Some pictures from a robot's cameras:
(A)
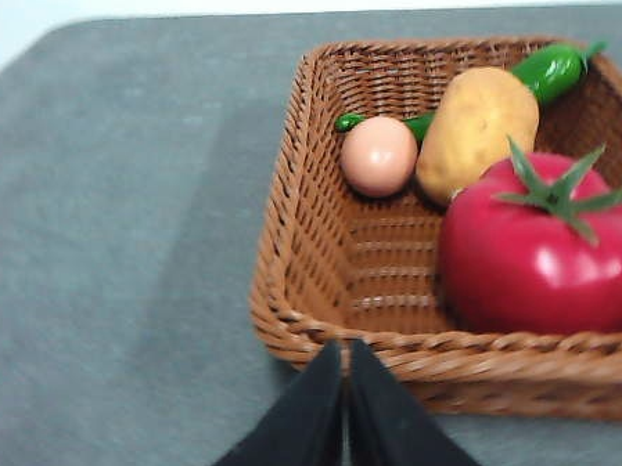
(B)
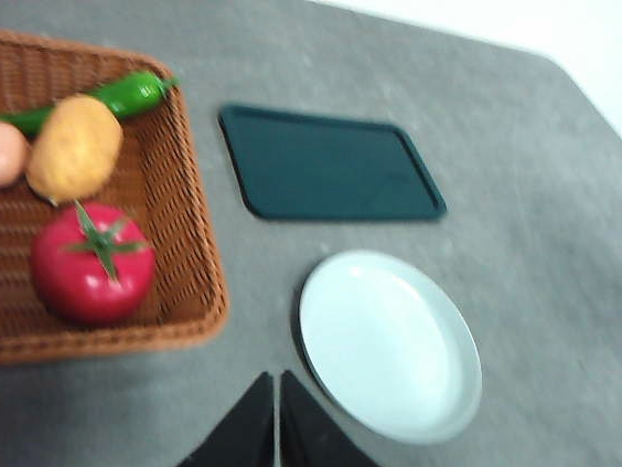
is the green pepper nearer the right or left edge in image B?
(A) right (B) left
B
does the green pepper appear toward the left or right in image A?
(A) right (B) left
A
